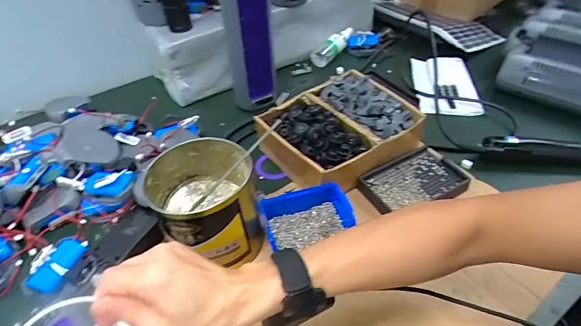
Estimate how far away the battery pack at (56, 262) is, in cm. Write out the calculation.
Edges: (78, 239), (36, 291)
Physical span ≈ 8.4 cm
Span in the image = √((78 − 36)² + (291 − 239)²) = 67 px
Focal length ≈ 370 px
Depth = focal length × physical span / span in the image = 370 × 8.4 / 67 = 46.4 cm
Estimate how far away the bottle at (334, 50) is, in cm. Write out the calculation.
Edges: (313, 63), (353, 29)
Physical span ≈ 12.9 cm
Span in the image = √((353 − 313)² + (63 − 29)²) = 52 px
Depth = focal length × physical span / span in the image = 370 × 12.9 / 52 = 91.8 cm
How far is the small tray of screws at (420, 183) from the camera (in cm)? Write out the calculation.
Edges: (370, 202), (455, 164)
Physical span ≈ 14.0 cm
Span in the image = √((455 − 370)² + (202 − 164)²) = 93 px
Depth = focal length × physical span / span in the image = 370 × 14.0 / 93 = 55.7 cm
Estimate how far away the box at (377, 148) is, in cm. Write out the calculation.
Edges: (253, 118), (425, 118)
Physical span ≈ 27.6 cm
Span in the image = 425 − 253 = 172 px
Depth = focal length × physical span / span in the image = 370 × 27.6 / 172 = 59.4 cm
